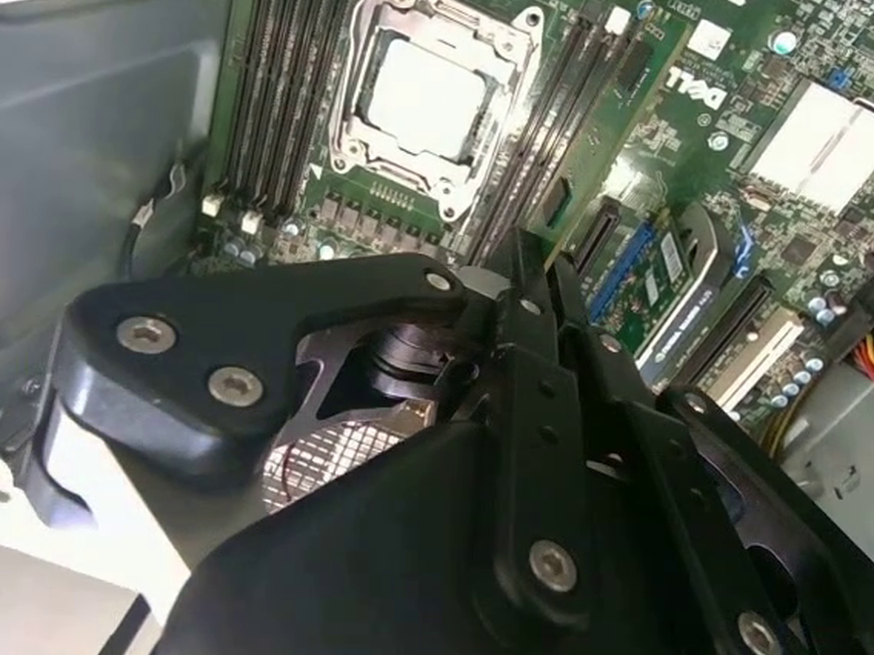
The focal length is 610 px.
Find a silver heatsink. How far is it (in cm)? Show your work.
Pixel: (816, 142)
Endpoints: (802, 195), (849, 102)
Apparent span = sqrt((849 - 802)**2 + (195 - 102)**2) = 104 px
Physical span ~ 3.9 cm
Distance from the camera = focal length * physical span / apparent span = 610 * 3.9 / 104 = 22.9 cm
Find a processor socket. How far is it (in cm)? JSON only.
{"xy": [423, 88], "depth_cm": 25.6}
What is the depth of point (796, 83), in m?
0.242
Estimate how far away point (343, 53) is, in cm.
25.9
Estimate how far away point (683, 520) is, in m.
0.080
